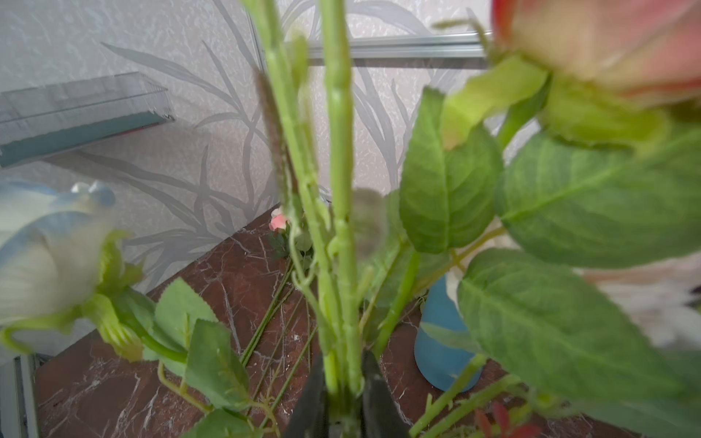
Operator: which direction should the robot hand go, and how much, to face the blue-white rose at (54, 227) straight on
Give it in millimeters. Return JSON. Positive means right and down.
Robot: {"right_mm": -110, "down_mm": -43}
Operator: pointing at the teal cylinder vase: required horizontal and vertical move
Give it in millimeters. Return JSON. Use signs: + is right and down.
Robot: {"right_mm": 147, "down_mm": 244}
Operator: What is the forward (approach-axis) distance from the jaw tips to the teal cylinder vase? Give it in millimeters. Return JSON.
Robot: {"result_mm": 156}
